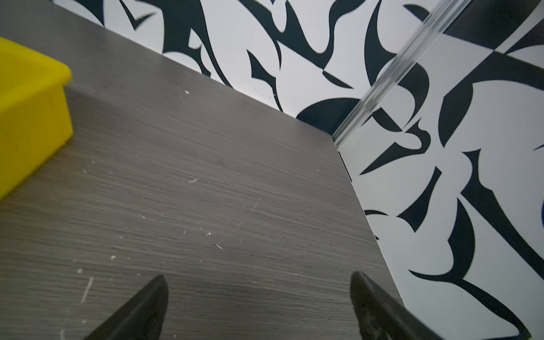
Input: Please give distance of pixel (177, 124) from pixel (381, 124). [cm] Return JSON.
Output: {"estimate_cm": 48}
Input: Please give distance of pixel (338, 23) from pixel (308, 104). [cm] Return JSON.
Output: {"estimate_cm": 19}
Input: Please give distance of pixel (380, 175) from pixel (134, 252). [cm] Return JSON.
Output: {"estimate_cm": 50}
